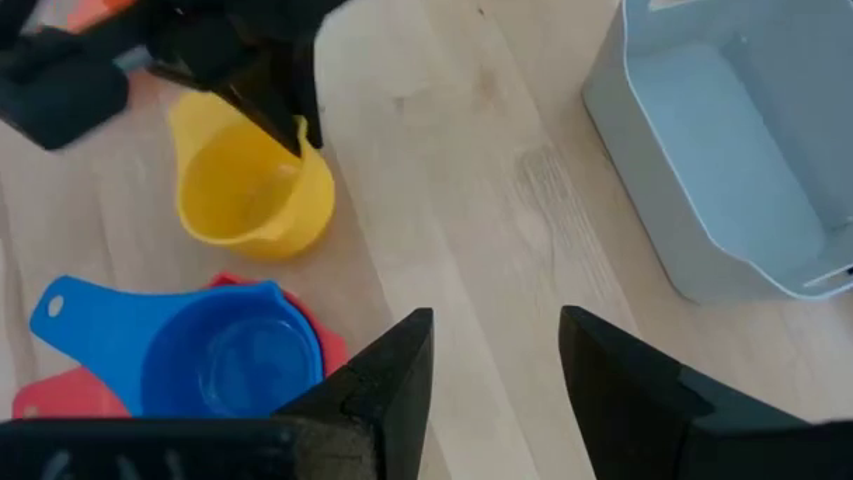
- from the fingertips, is the yellow cup at <254, 190> under 280 mm away
Reply YES or NO.
- YES.
- how do i move the hand so it points straight at the pale grey basket at <740, 91>, left/right and up/down
- Right: 202 mm; up: 47 mm.
- Report the depth value at the pale grey basket at <740, 91>.
- Roughly 334 mm.
- Sideways adjustment for the bright blue cup at <206, 354>?
- Left: 138 mm.
- My camera shows the bright blue cup at <206, 354>; should I move up or down in this frame to point straight at it?
- Down.
- Given the gripper's current pointing direction, how far ahead of the fingertips is the bright blue cup at <206, 354>?
- Roughly 105 mm.
